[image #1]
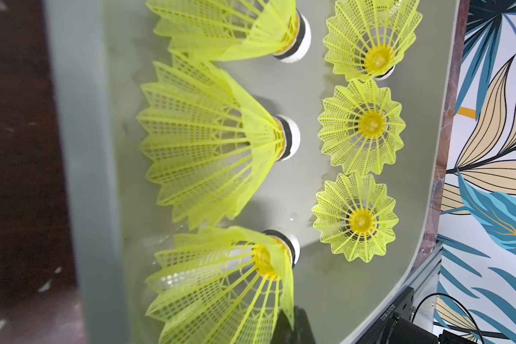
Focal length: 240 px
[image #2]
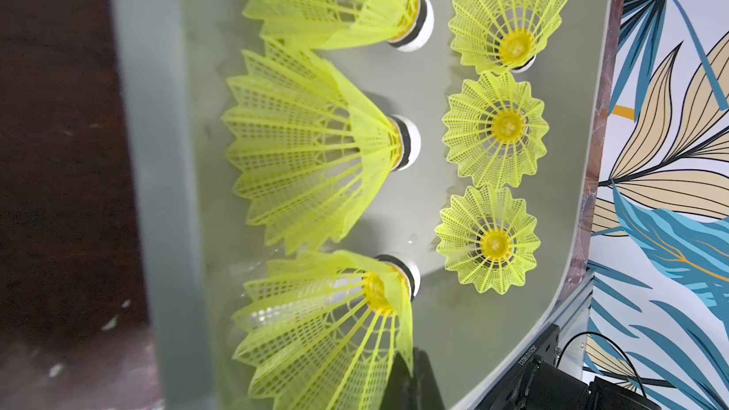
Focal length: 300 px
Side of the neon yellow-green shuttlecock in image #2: right.
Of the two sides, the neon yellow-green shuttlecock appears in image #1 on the right.
